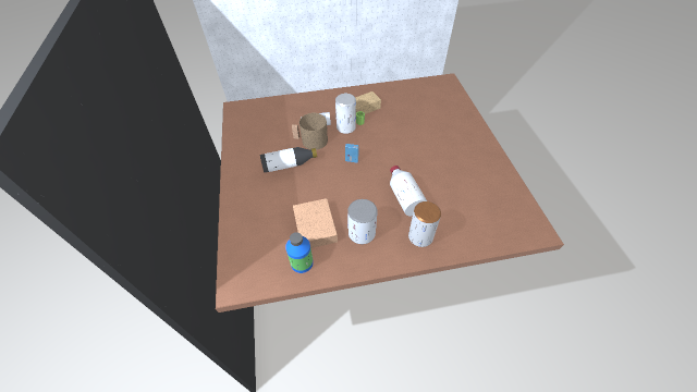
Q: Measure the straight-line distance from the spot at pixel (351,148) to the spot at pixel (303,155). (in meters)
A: 0.149 m
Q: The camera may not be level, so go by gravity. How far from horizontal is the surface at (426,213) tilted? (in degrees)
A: 1 deg
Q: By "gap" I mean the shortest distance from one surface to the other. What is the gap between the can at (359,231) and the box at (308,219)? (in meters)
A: 0.034 m
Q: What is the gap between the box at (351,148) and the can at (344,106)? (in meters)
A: 0.111 m
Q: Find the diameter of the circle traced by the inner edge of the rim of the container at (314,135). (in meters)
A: 0.085 m
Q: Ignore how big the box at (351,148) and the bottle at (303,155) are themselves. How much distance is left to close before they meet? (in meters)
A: 0.088 m
